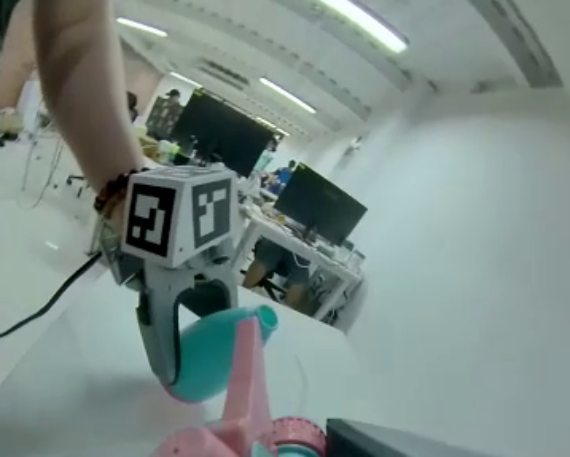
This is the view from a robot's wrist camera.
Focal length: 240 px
For the bottle at pixel (214, 351) versus pixel (118, 354), the deeper object is pixel (118, 354).
Between pixel (467, 253) and pixel (201, 183), the one lying at greater depth is pixel (467, 253).
The estimated depth of pixel (83, 311) from the camera is 27.3 cm.
